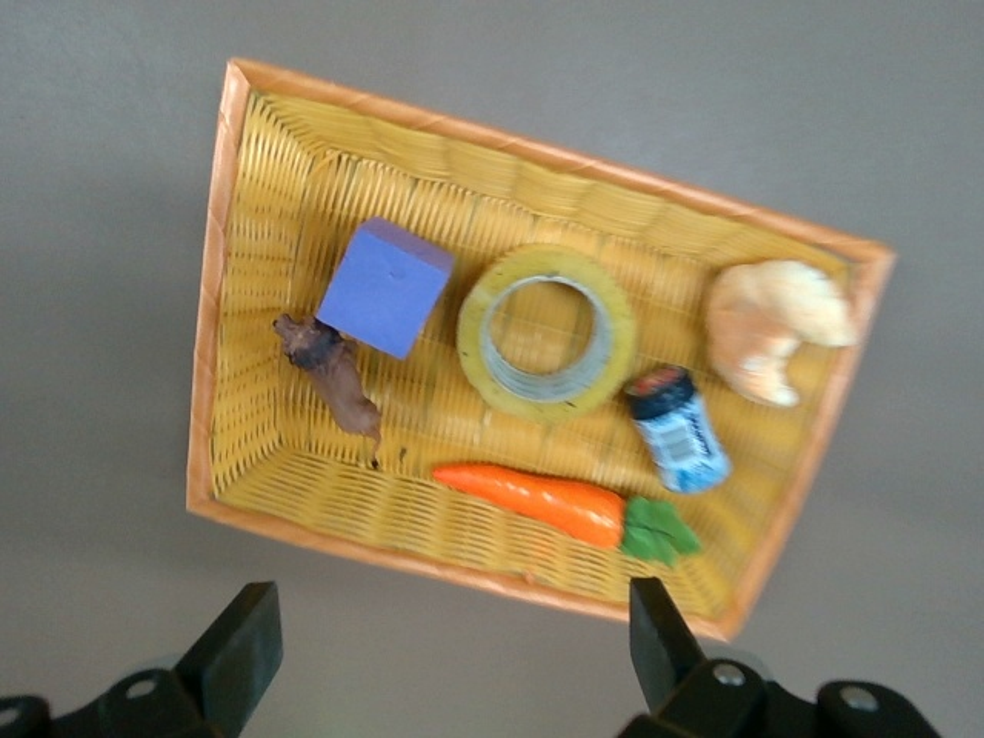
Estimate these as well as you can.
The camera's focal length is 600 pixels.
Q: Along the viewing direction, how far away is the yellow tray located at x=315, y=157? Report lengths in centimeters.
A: Close to 38.3 cm.
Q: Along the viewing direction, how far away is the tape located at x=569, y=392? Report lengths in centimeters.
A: Close to 39.4 cm.
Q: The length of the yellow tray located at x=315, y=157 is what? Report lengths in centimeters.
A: close to 39.9 cm
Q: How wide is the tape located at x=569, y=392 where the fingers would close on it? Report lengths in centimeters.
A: It measures about 11.0 cm.
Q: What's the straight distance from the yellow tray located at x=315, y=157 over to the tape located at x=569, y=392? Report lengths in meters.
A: ~0.225 m
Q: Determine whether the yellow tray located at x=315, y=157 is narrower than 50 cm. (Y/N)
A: Y
